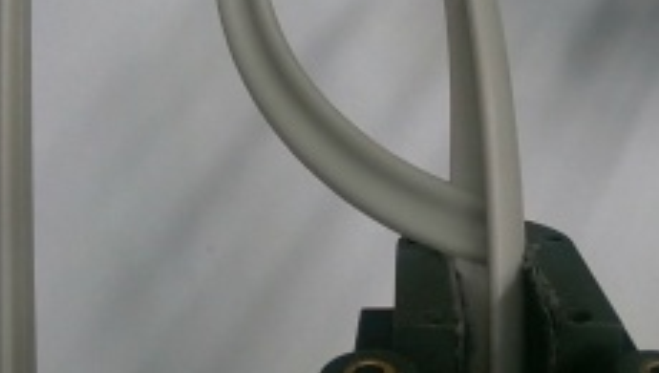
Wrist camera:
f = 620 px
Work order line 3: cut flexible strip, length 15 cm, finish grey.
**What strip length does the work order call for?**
15 cm

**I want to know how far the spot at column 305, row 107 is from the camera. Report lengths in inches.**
Approximately 4.6 in.

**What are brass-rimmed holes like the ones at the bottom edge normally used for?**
They normally take screws or bolts to fasten a part in place.

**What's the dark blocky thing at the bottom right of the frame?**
It looks like a dark green-black mount or clamp body with brass-coloured rings at its base, probably part of the gripper.

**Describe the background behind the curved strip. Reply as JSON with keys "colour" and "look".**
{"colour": "light grey-white", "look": "plain, with soft blurry diagonal shadows"}

